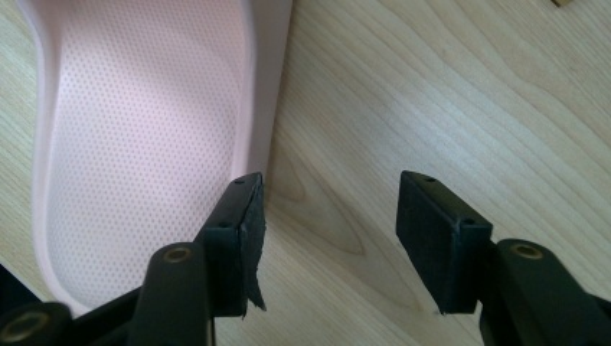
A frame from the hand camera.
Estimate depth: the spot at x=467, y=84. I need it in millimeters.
In this image, the depth of the spot at x=467, y=84 is roughly 159 millimeters.
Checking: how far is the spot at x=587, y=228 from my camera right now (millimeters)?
Relative to the camera, the spot at x=587, y=228 sits at a depth of 161 millimeters.
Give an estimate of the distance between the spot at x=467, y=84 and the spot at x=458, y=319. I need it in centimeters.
As the crow flies, the spot at x=467, y=84 to the spot at x=458, y=319 is 11.9 centimeters.
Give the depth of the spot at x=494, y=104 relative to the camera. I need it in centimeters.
The range from the camera to the spot at x=494, y=104 is 15.9 centimeters.
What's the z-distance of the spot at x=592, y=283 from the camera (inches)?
The spot at x=592, y=283 appears at a camera distance of 6.3 inches.
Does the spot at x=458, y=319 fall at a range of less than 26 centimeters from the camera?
yep
